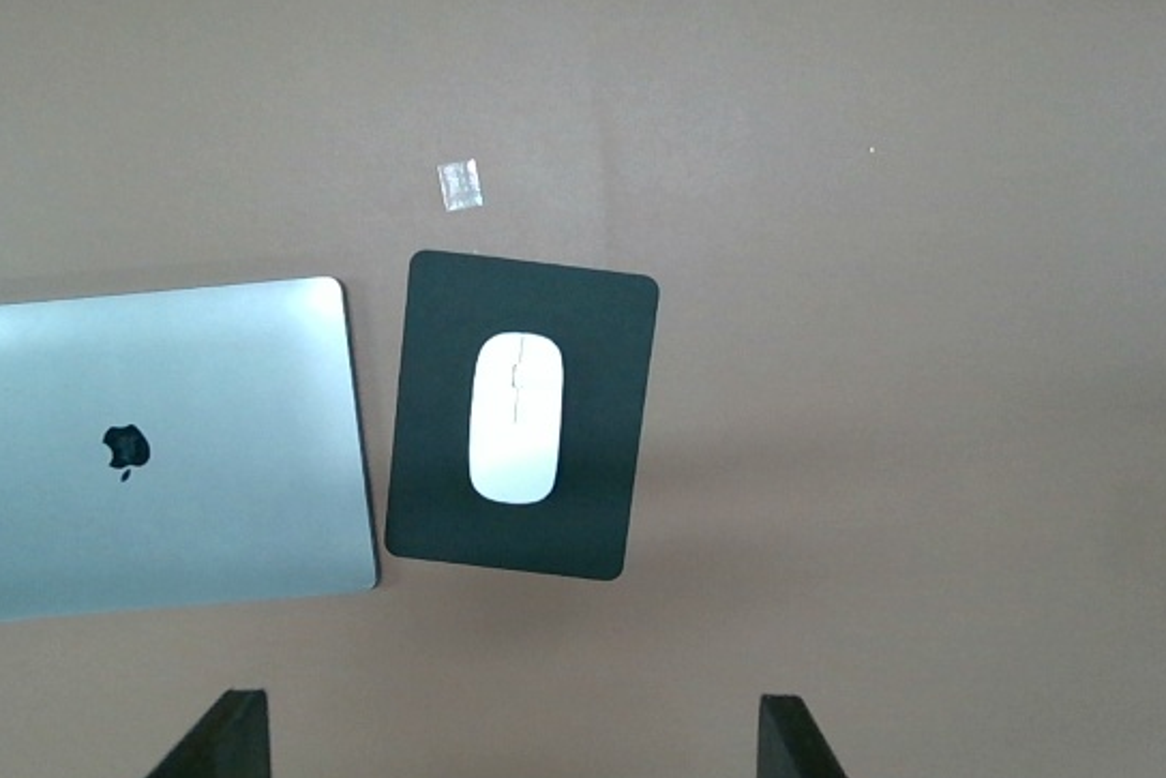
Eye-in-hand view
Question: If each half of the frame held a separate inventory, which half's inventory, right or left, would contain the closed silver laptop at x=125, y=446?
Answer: left

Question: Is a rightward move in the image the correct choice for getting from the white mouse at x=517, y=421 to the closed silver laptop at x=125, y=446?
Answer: no

